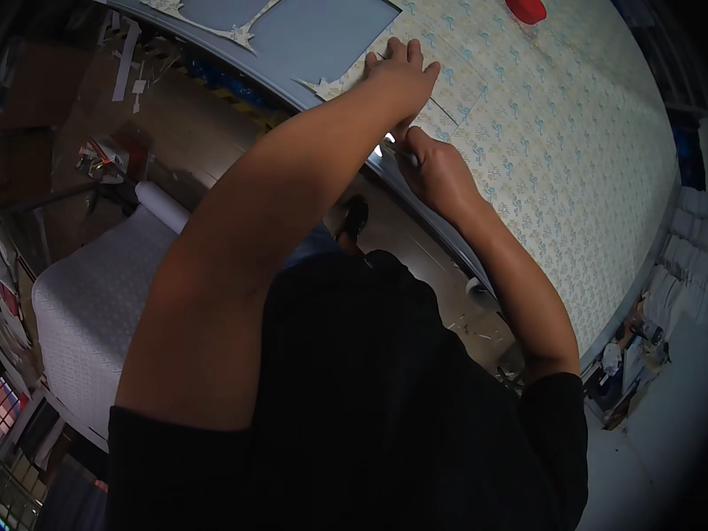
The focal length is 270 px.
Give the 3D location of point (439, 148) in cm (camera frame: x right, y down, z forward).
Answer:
(10.0, -13.1, 27.7)

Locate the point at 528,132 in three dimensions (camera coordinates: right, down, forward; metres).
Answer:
(0.327, -0.237, 0.379)

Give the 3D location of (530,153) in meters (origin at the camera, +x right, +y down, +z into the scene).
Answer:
(0.332, -0.202, 0.394)

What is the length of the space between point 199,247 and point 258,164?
65 mm

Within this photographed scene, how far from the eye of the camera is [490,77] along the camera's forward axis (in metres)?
0.34

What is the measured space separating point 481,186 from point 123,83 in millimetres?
1797

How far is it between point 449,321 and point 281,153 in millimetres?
1604

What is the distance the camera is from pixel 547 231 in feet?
1.49

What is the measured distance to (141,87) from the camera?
2.842ft

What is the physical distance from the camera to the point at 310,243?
61.6 cm

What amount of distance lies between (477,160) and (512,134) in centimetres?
9.5

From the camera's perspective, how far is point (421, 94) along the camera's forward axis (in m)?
0.28

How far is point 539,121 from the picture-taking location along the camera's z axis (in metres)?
0.37

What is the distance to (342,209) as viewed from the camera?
1.28 meters

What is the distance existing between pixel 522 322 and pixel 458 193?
179 mm

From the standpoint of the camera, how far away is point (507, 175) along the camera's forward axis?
0.41 metres

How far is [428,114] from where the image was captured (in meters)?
0.36
